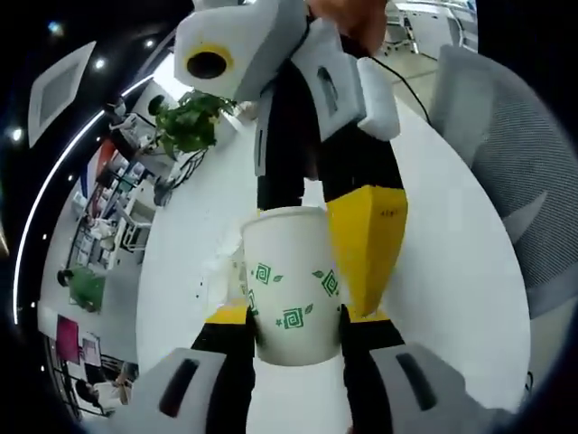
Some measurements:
[request] Distance from camera to the spot at pixel <260, 289> minus distance to the spot at pixel <383, 201>: what is it?
[reply] 3cm
[request] Of the two, the spot at pixel <237, 178> and the spot at pixel <273, 92>, which one is farther back?
[reply] the spot at pixel <237, 178>
[request] From the spot at pixel <383, 201>, how far is the spot at pixel <260, 289>?
[reply] 7cm
